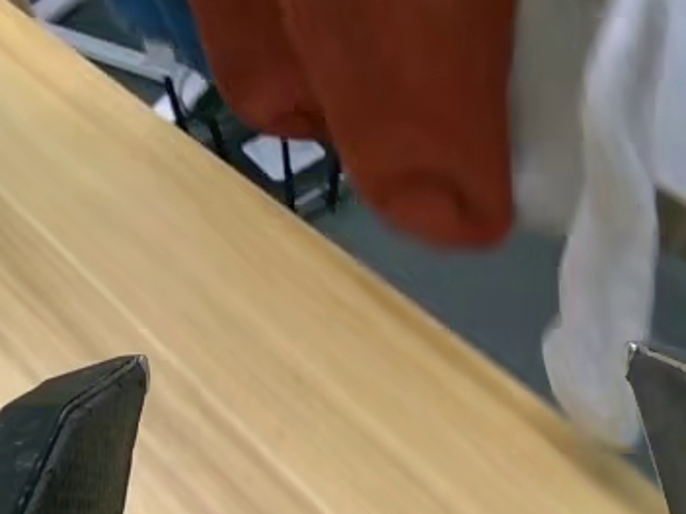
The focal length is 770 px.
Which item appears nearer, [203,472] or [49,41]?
[203,472]

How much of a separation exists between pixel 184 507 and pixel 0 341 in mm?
121

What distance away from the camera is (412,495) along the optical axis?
27.3cm

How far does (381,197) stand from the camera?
0.34 m

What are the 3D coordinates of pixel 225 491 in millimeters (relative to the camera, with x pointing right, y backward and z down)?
(-45, -280, 88)

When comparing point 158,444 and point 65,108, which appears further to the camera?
point 65,108

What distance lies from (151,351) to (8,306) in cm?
7.6

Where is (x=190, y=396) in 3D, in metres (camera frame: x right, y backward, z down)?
(-0.063, -0.308, 0.057)

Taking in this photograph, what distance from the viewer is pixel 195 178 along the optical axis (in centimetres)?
39.5

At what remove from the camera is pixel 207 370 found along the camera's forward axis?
31.5 centimetres

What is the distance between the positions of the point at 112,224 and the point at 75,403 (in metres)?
0.31

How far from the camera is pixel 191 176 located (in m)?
0.40

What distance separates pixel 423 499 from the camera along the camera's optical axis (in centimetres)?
27.2

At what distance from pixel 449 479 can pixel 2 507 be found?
0.23 meters

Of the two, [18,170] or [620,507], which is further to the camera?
[18,170]

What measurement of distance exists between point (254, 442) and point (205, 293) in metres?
0.08

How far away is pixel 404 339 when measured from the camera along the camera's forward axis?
0.32 metres

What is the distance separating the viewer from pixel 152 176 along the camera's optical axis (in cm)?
39.7

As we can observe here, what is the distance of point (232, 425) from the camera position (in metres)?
0.30

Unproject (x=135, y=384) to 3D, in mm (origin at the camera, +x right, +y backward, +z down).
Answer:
(-28, -100, 17)

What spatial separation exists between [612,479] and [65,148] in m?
0.32
